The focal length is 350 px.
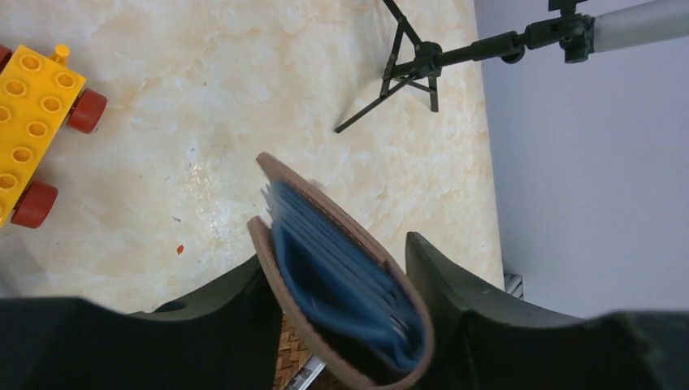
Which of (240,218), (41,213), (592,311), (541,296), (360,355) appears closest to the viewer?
(360,355)

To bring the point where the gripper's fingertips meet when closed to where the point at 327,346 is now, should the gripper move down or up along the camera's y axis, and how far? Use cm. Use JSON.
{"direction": "down", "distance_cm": 1.7}

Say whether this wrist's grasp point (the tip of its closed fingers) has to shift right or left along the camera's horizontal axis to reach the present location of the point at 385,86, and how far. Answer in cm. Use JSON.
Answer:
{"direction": "right", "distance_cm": 3.9}

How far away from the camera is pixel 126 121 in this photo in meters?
0.25

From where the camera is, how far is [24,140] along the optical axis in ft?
0.63

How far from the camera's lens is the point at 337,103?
37.9cm

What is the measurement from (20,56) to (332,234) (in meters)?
0.21

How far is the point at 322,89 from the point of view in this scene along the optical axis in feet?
1.20

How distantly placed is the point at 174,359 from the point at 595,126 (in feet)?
2.14

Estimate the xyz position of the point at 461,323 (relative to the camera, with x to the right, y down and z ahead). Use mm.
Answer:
(25, 29, 79)

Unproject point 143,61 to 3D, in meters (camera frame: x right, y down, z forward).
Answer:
(-0.151, -0.097, 0.253)

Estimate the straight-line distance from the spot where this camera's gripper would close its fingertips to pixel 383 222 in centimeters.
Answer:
29.4

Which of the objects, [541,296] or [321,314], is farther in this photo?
[541,296]

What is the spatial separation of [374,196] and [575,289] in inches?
19.39

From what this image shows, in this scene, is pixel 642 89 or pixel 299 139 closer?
pixel 299 139

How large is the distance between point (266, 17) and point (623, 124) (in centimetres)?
52.6

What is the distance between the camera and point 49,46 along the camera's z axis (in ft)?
0.71

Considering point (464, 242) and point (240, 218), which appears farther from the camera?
point (464, 242)

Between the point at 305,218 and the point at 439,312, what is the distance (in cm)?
4.5

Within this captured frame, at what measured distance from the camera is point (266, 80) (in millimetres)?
321

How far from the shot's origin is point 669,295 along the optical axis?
552mm

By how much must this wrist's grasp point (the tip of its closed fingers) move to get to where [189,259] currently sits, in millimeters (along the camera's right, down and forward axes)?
(-130, 33, 134)

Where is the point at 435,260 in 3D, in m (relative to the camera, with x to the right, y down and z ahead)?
(0.027, 0.021, 0.111)

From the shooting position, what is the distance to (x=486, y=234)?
62.7 centimetres

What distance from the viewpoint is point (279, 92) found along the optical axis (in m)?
0.33

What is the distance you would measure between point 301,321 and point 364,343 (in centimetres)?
1.7

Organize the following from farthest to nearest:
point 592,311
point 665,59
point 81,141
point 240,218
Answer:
point 592,311
point 665,59
point 240,218
point 81,141
